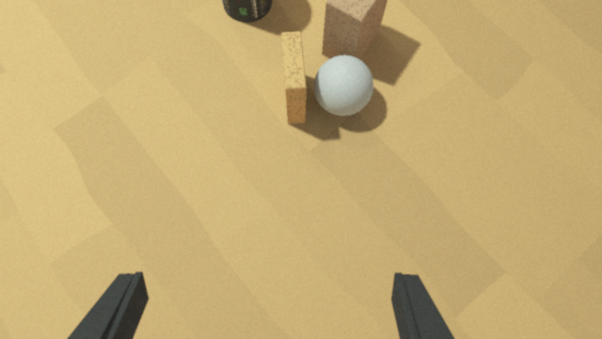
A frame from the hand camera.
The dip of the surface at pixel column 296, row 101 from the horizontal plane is 90 deg.
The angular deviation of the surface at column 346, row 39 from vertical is 0 deg.
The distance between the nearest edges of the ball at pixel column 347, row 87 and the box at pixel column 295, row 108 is 0.8 cm.
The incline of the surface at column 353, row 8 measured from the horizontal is 0 deg.
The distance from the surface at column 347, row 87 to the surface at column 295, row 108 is 3.9 cm.
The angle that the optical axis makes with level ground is 71 deg.
